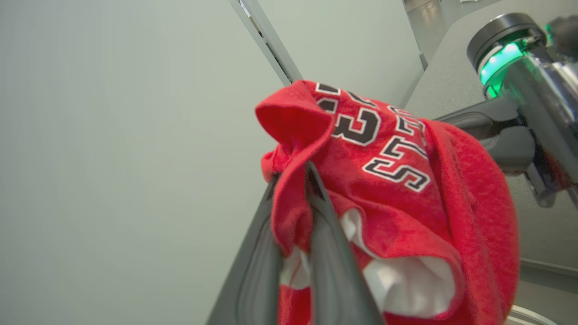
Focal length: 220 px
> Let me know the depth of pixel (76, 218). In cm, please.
I'd say 42.1 centimetres.
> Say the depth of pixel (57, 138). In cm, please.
39.5 centimetres, roughly.
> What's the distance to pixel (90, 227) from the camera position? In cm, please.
I'd say 43.6 centimetres.
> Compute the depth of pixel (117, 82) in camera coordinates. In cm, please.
About 45.2 centimetres.
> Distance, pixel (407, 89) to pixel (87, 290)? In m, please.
Around 1.486 metres.
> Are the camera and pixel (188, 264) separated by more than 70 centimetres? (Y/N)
N
